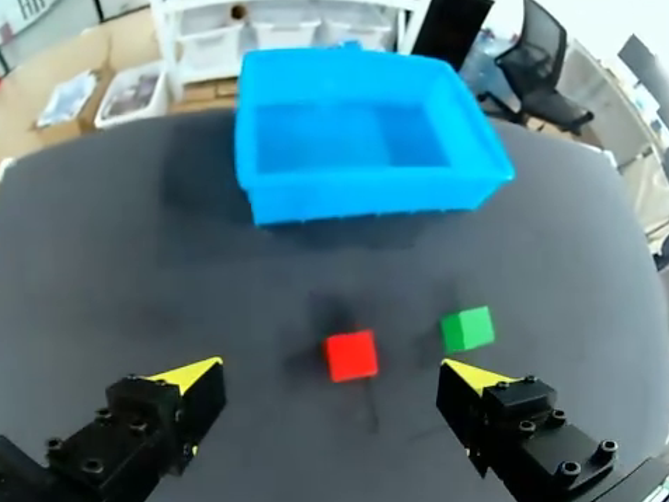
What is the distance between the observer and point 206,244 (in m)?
0.230

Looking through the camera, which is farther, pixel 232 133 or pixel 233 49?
pixel 233 49

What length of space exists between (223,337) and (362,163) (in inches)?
8.04

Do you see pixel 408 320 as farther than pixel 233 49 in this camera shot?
No

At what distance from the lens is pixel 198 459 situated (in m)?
0.163

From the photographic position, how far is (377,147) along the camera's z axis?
29.5 centimetres

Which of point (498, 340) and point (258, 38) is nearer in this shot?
point (498, 340)

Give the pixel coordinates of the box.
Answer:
(361, 147)

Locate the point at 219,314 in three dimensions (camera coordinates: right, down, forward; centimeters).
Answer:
(-8.8, 4.9, 21.1)

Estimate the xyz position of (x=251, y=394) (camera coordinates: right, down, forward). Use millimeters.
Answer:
(-60, 105, 192)

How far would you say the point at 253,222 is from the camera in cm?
24.4

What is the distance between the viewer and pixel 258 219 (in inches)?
9.25

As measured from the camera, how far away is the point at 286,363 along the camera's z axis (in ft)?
0.674

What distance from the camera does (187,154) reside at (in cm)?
26.1

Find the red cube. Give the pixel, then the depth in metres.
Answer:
(349,355), 0.188 metres

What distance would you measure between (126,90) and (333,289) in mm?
1529

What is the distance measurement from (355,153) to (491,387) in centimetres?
26.3

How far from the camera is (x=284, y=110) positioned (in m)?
0.293

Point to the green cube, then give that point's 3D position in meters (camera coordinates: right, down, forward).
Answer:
(469, 327), at (0.105, 0.059, 0.208)

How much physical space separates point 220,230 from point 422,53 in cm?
161.4
